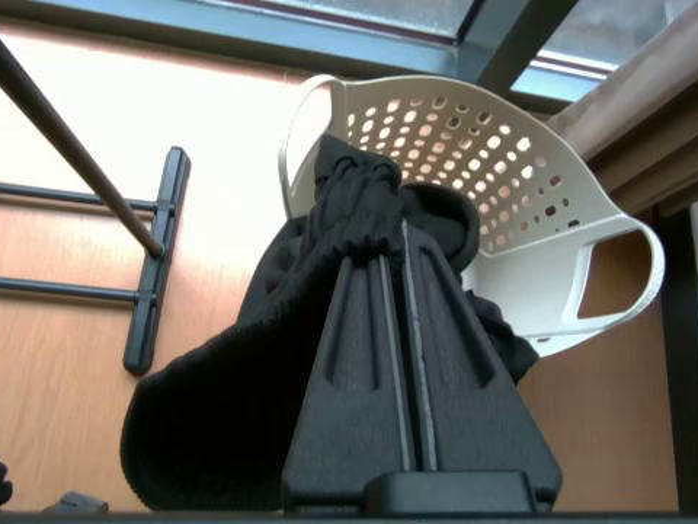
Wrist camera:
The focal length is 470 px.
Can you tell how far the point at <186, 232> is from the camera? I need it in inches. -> Approximately 33.2 inches
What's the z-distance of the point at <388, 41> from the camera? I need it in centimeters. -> Approximately 98.1 centimeters
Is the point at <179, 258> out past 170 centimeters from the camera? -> No
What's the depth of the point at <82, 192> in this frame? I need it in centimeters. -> Approximately 82.4 centimeters
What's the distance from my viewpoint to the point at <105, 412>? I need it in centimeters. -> Approximately 74.3 centimeters
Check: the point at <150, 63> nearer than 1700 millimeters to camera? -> Yes
